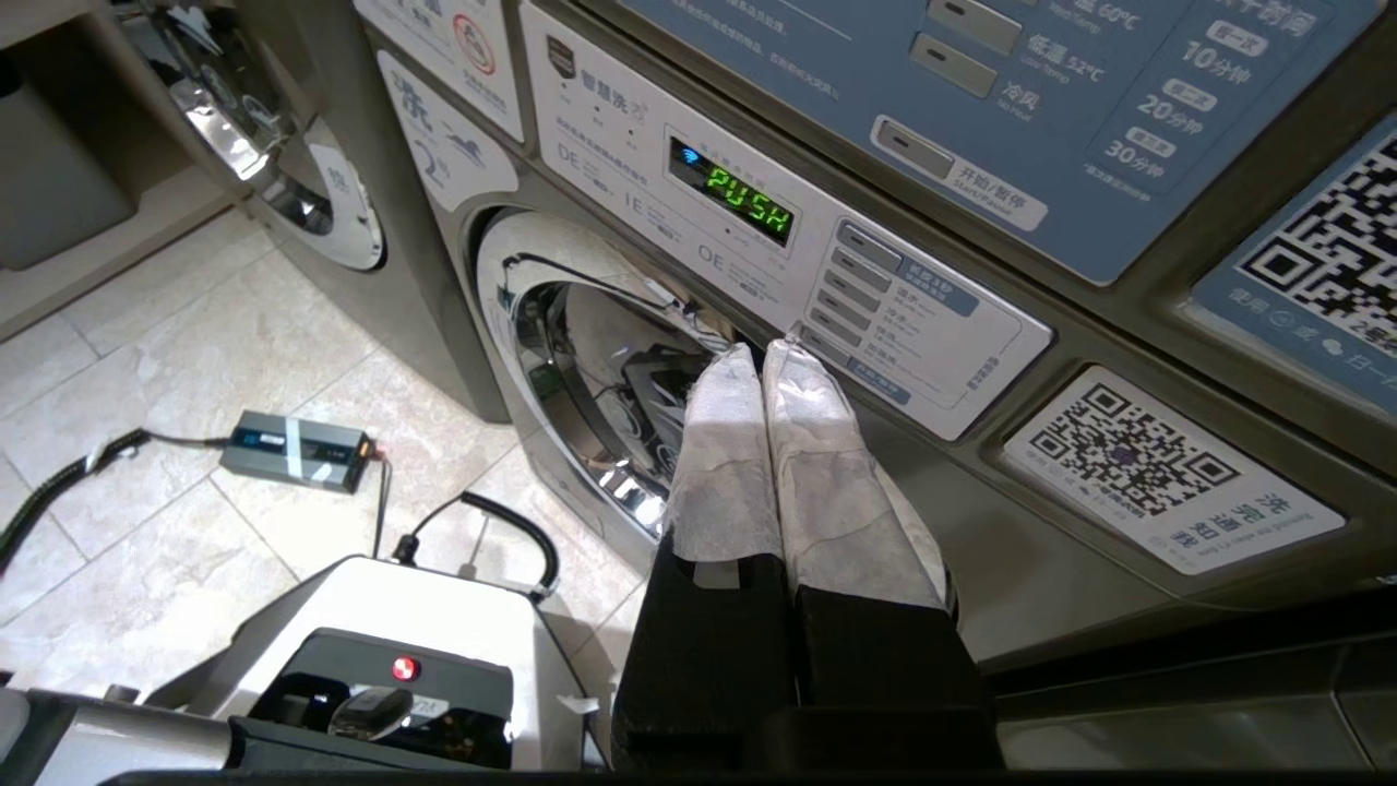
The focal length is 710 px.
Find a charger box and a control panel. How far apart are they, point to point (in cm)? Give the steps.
Charger box: at (295, 450), depth ≈ 116.9 cm
Control panel: at (764, 217), depth ≈ 32.4 cm
Difference across the image ≈ 72.0 cm
Depth difference = 116.9 − 32.4 = 84.5 cm
Straight-line distance = √(difference across the image² + depth difference²) = √(72.0² + 84.5²) = 111.0 cm
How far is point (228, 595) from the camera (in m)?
1.11
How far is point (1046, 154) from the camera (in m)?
0.21
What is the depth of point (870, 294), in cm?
31.3
